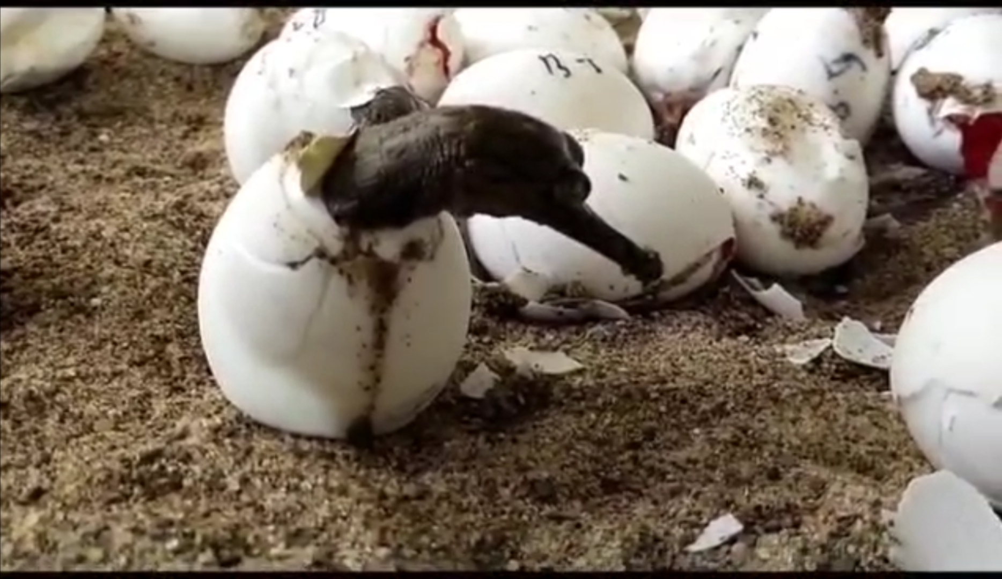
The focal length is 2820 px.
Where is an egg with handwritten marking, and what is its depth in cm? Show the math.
Pixel: (555, 90)
Opposite edges: (459, 74), (649, 108)
Apparent span = sqrt((649 - 459)^2 + (108 - 74)^2) = 193 px
Real span ≈ 6.7 cm
Depth = focal length * real span / apparent span = 2820 * 6.7 / 193 = 97.9 cm
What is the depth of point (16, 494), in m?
0.78
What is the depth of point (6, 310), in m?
0.89
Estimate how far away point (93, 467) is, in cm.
79.4
